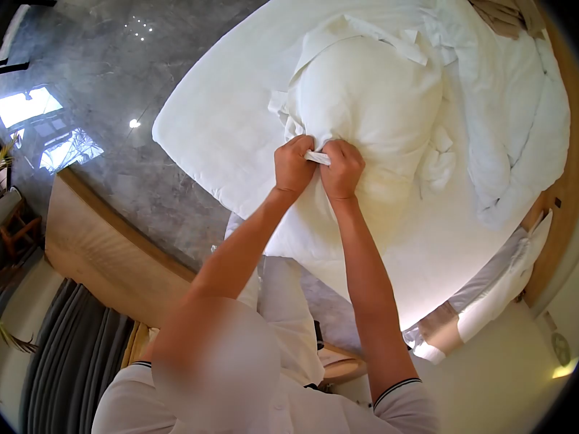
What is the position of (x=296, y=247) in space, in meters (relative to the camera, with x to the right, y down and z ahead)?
(0.019, 0.078, 0.575)

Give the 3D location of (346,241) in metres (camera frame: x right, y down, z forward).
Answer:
(0.113, 0.049, 0.431)

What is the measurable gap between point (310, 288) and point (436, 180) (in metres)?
1.451

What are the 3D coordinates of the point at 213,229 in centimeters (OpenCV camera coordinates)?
(-44.9, 7.4, 126.8)

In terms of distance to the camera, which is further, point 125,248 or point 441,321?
point 441,321

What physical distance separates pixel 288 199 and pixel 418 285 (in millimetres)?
929

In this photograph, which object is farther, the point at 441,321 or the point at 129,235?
the point at 441,321

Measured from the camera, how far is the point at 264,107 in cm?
48.6

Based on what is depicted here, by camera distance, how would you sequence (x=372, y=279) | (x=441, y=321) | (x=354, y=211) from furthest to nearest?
(x=441, y=321) > (x=354, y=211) > (x=372, y=279)

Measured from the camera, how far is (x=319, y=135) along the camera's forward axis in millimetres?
397

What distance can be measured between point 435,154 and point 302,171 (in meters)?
0.444

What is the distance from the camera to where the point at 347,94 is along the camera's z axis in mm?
355

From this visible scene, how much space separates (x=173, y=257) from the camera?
1.469 m

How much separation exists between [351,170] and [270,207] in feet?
0.527

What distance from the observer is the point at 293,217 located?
1.702 feet

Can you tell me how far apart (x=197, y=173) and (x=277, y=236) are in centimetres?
27.6

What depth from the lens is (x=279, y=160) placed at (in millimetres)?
419

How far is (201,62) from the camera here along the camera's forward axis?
412mm

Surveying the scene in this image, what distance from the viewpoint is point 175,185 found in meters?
1.137

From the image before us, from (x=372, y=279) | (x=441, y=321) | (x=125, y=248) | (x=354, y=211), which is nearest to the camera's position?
(x=372, y=279)

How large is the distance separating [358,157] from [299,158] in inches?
4.27

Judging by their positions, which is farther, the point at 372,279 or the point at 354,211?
the point at 354,211

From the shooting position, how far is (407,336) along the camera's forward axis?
1.764 metres
